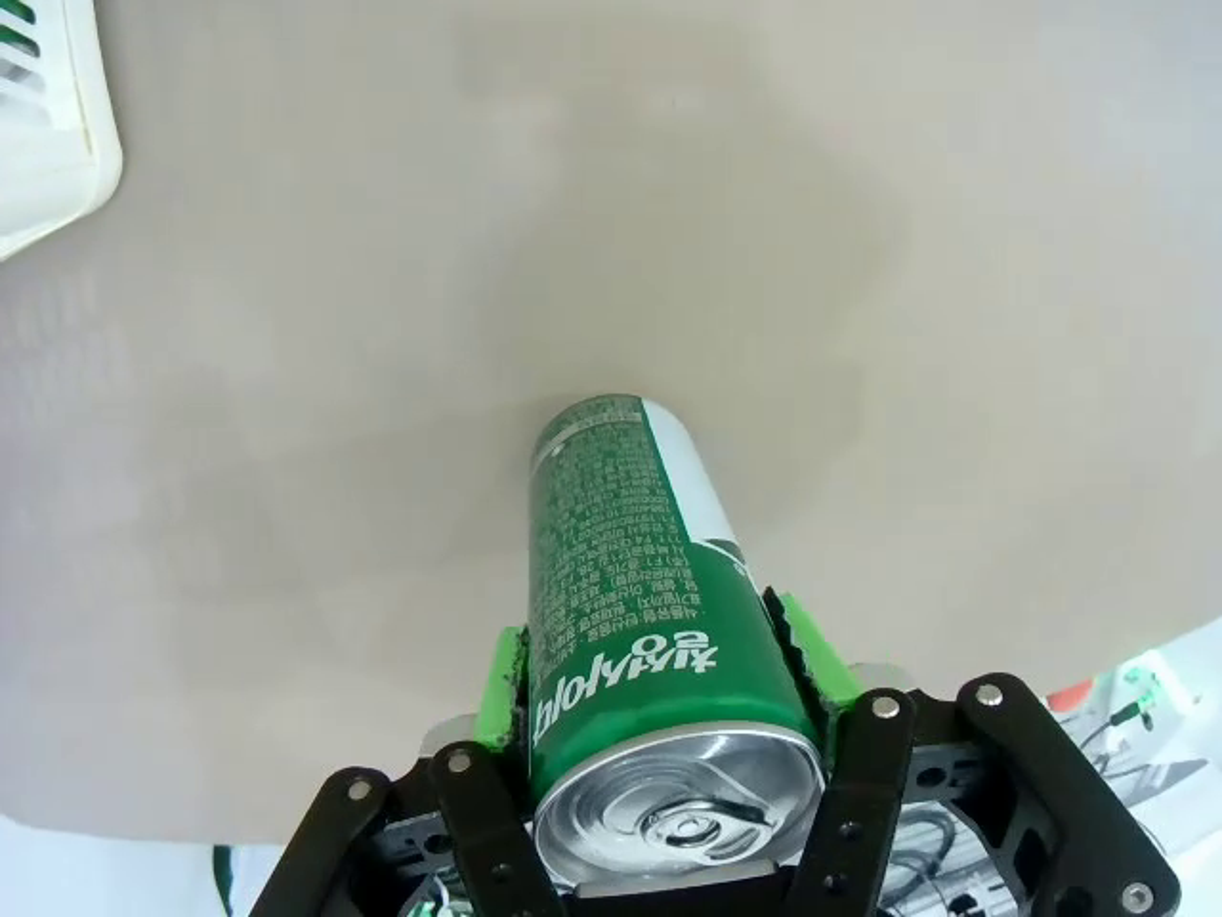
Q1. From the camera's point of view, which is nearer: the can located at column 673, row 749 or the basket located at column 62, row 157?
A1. the can

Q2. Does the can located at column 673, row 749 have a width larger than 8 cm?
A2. nope

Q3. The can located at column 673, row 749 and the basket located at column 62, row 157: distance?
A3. 20.6 cm

